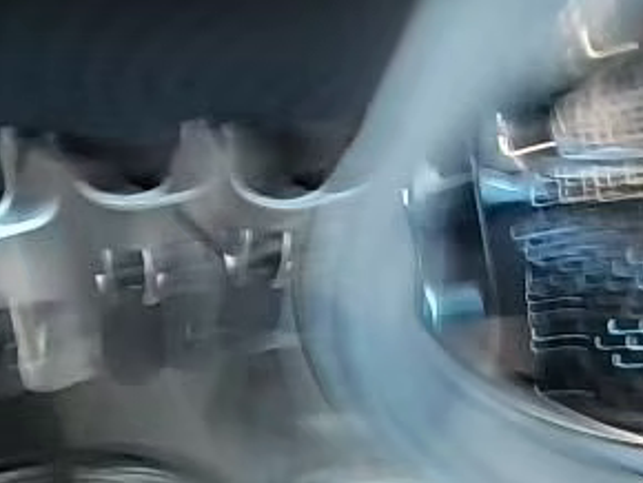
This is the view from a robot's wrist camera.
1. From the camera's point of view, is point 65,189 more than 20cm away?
nope
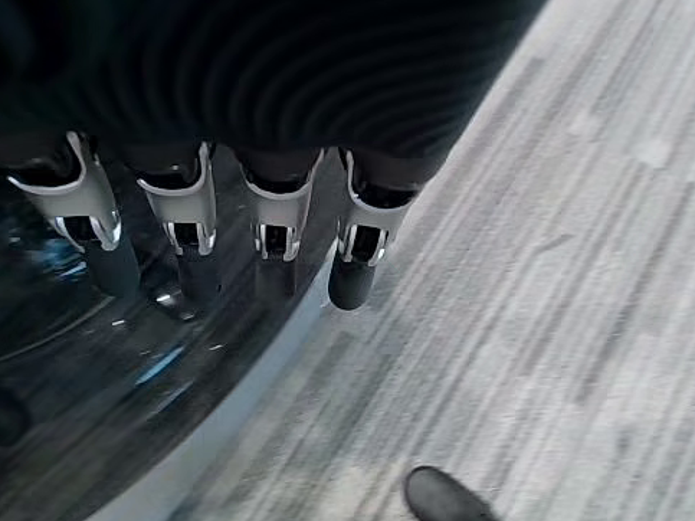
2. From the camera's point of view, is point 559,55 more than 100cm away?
nope
